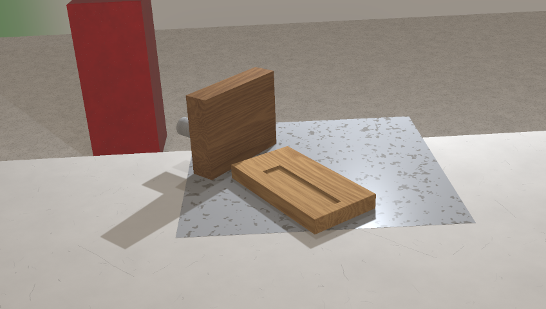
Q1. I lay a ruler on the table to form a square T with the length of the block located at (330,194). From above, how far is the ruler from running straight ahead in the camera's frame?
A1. 55°

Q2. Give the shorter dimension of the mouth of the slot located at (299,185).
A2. 1 inch

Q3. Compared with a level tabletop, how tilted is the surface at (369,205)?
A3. 90°

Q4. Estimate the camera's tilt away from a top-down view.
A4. 65°

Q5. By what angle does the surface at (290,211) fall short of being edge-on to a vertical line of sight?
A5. 0°

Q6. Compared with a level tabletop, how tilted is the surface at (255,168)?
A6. 0°

